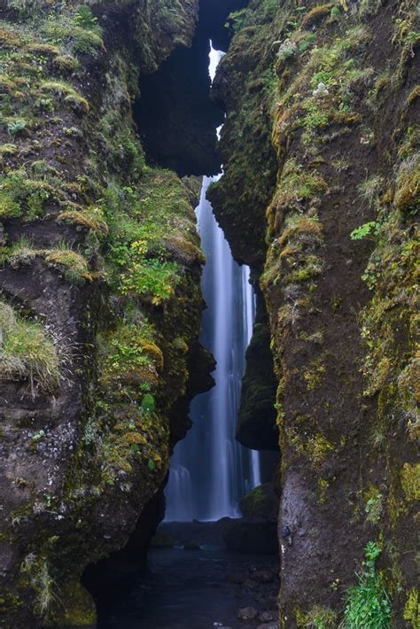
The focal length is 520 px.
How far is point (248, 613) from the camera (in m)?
9.953
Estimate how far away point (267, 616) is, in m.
9.750
